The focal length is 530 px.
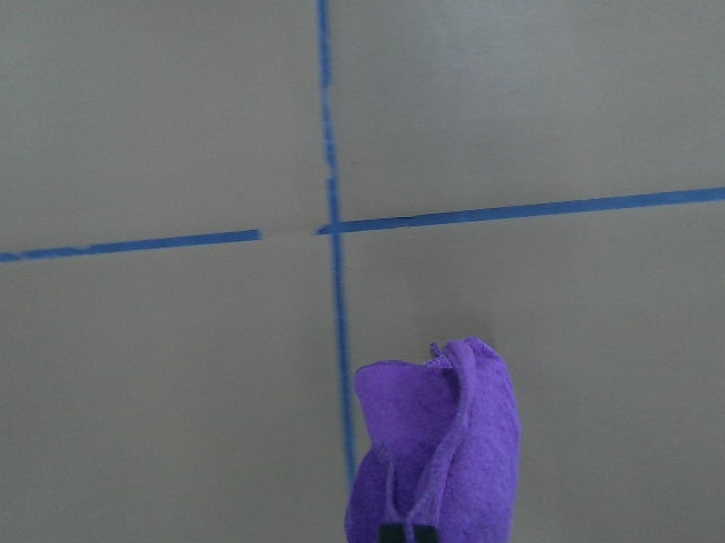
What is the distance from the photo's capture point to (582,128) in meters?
0.431

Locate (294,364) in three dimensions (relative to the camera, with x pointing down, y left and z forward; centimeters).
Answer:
(8.2, 6.1, 47.0)

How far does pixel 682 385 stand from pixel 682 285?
0.253 ft

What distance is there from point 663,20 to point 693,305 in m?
0.230

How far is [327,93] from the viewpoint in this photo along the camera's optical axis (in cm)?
47.8

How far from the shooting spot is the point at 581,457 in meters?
0.415

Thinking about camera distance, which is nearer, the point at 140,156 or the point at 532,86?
the point at 532,86

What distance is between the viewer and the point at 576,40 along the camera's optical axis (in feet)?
1.428

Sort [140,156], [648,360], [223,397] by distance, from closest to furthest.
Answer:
1. [648,360]
2. [223,397]
3. [140,156]

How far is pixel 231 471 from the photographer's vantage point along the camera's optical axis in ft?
1.565

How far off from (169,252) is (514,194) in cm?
31.8

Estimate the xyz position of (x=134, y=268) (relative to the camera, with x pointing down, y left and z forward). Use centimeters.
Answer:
(-0.3, 21.9, 50.9)

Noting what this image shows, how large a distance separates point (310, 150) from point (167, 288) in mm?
188

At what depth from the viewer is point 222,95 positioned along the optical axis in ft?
1.639

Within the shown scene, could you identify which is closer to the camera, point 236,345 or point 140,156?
point 236,345

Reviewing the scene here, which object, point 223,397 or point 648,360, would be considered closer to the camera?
point 648,360

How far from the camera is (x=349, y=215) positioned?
46.7 centimetres

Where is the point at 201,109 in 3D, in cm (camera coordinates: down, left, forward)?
(-15.5, 15.3, 50.3)

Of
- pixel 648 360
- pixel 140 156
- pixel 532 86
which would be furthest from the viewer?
pixel 140 156

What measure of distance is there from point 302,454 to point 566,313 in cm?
25.4

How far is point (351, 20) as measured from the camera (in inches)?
18.77

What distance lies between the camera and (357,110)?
0.471 meters
